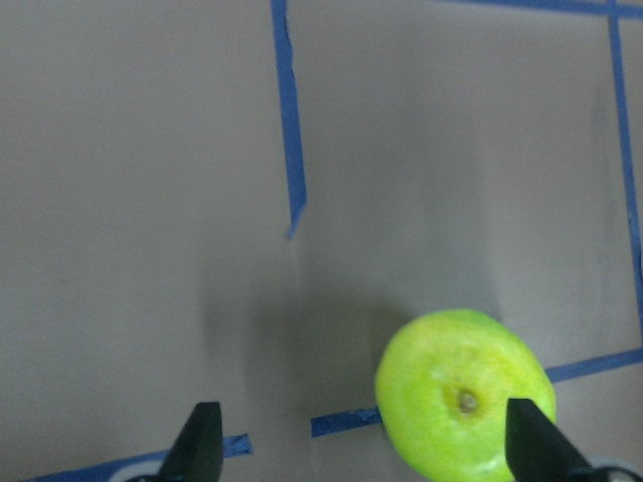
farther one between the spot at pixel column 567, row 358 and the spot at pixel column 517, row 448: the spot at pixel column 567, row 358
depth of the spot at pixel column 56, row 324: 0.21m
the spot at pixel column 431, row 26 z distance from camera: 0.28m
the spot at pixel column 299, row 150 z-depth: 0.25m
viewer distance to the spot at pixel column 291, row 383: 0.25m
